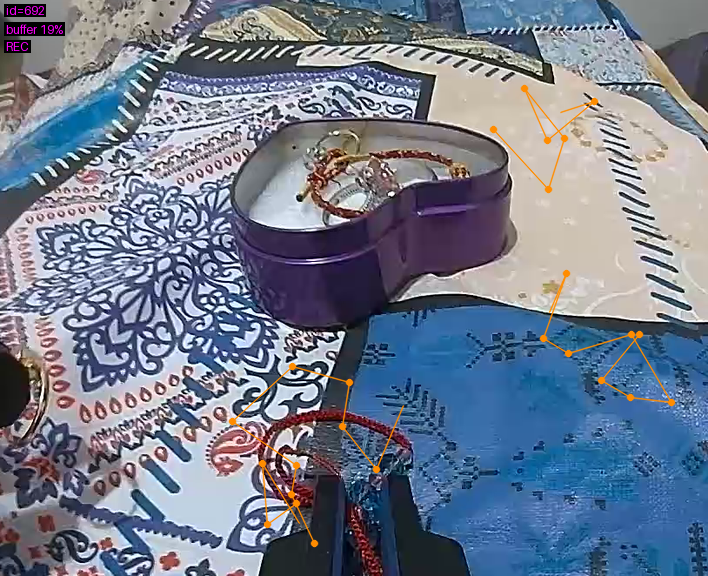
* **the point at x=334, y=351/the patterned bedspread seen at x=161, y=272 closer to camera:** The point at x=334, y=351
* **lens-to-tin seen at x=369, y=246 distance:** 158 millimetres
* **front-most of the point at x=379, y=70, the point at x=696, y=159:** The point at x=696, y=159
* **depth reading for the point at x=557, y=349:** 140 millimetres
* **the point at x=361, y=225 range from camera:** 154 millimetres
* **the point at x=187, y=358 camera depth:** 165 millimetres
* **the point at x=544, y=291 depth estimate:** 168 millimetres
